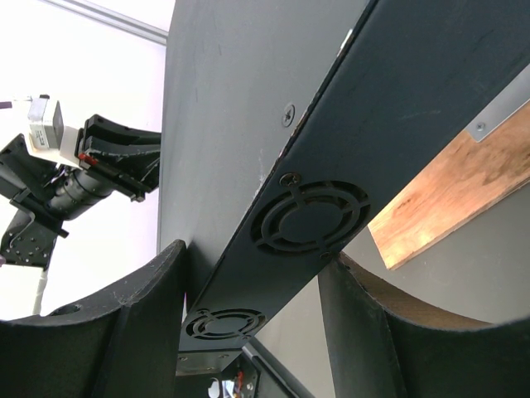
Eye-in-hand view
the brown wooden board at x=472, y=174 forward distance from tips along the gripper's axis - 15.7 cm
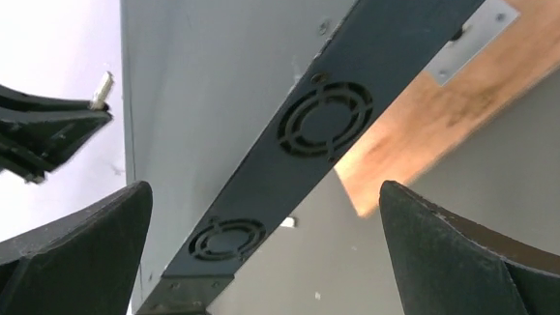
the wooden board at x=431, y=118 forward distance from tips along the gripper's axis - 20.2 cm
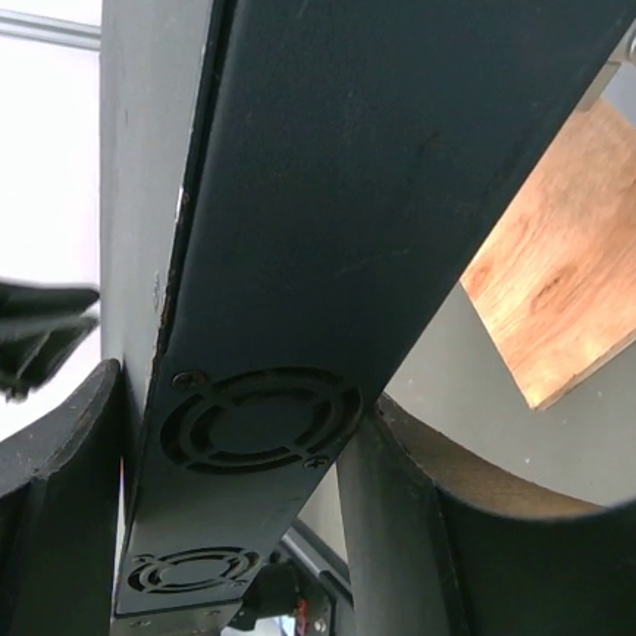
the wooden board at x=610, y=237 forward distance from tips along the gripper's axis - 16.9 cm
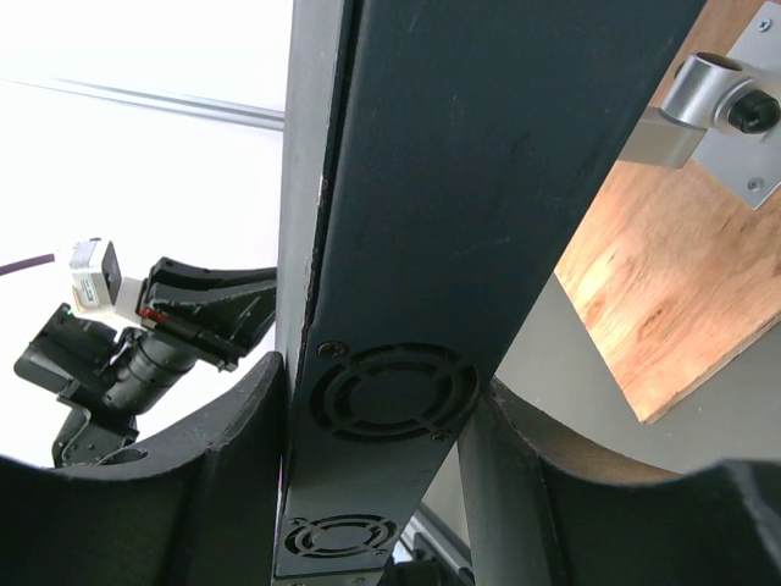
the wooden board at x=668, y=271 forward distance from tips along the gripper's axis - 17.3 cm
